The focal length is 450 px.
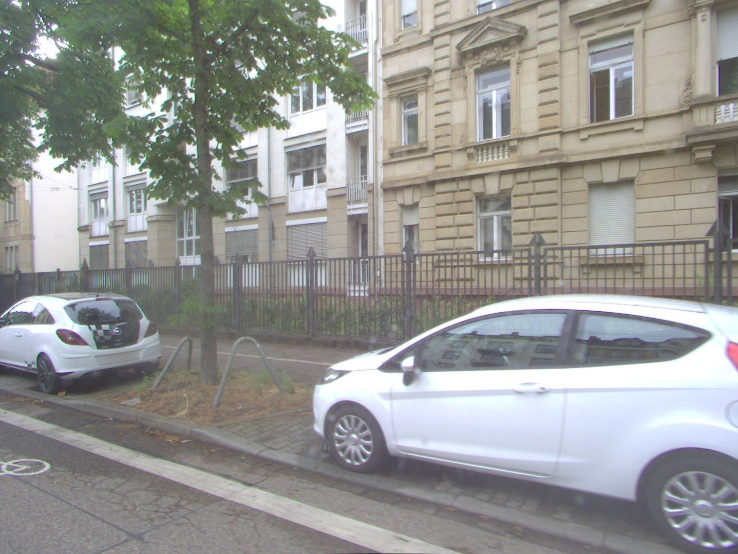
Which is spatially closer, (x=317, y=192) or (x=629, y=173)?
(x=629, y=173)

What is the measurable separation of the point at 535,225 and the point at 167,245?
18637mm

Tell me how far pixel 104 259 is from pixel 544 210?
24.7 m

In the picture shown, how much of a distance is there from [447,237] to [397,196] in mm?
2535

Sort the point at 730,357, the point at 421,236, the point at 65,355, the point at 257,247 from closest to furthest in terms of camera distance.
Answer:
the point at 730,357, the point at 65,355, the point at 421,236, the point at 257,247

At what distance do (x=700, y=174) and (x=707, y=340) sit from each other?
36.4 feet

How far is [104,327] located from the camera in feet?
24.0

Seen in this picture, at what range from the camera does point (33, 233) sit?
107 feet

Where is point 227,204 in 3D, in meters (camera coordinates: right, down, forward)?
(-1.86, -0.91, 6.04)

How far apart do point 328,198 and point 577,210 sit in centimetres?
906

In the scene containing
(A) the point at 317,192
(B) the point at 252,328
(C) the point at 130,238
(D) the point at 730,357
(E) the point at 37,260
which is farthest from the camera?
(E) the point at 37,260

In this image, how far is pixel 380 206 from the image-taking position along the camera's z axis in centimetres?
1651

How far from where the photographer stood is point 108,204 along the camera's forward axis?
2695 cm

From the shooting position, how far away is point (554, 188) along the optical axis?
13.0 m

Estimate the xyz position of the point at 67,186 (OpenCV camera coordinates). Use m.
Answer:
(-22.42, -6.45, 34.41)

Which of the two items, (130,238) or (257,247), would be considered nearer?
(257,247)

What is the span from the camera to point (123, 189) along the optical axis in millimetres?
25602

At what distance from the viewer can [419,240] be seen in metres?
16.1

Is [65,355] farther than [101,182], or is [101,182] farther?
[101,182]

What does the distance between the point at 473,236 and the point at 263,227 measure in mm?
9462

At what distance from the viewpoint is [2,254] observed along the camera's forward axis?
114 feet

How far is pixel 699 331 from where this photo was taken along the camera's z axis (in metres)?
2.74

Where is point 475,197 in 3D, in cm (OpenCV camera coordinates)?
(341, -242, 1442)
